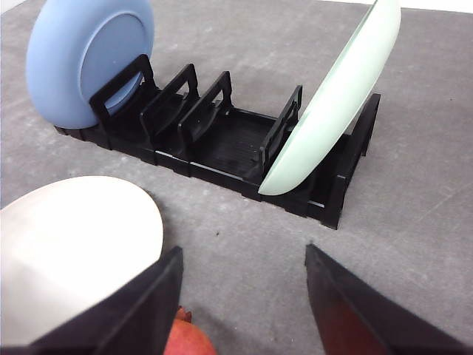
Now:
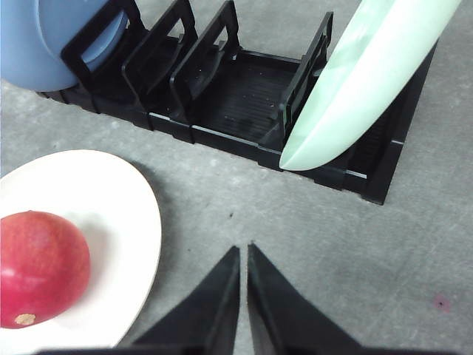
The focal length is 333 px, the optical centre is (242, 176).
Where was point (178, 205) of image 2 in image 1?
[174, 224]
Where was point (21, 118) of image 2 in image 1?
[41, 150]
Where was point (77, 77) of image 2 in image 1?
[98, 119]
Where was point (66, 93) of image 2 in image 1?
[85, 132]
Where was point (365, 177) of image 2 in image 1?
[323, 206]
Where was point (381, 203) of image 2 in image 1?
[335, 228]
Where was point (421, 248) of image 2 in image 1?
[364, 263]
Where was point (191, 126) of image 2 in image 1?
[190, 163]
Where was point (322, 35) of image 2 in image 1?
[293, 101]
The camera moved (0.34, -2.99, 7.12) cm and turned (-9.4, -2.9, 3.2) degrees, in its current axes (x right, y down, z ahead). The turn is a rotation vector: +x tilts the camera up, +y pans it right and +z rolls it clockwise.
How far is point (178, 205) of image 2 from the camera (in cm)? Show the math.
Same point in image 1: (174, 224)
Lens distortion: small
With the camera's turn undone = (174, 224) rotated by (9.4, 2.9, -3.2) degrees = (193, 172)
Disparity in y = 172 - 205 = -33 px
Pixels from centre = 172 - 176 = -4 px
Depth = (focal length · move down - pixels from centre · move ahead) / disparity = (333 · (-2.99) - (-4) · 7.12) / (-33) = (-995.67 - (-28.48)) / (-33) = -967.19 / (-33) = 29.3 cm
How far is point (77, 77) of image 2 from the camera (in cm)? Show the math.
Same point in image 1: (98, 119)
Lens distortion: small
With the camera's turn undone = (98, 119) rotated by (9.4, 2.9, -3.2) degrees = (108, 70)
Disparity in x = 108 - 77 = 31 px
Pixels from centre = 108 - 242 = -134 px
Depth = (focal length · move right - pixels from centre · move ahead) / disparity = (333 · 0.34 - (-134) · 7.12) / 31 = (113.22 - (-954.08)) / 31 = 1067.3 / 31 = 34.4 cm
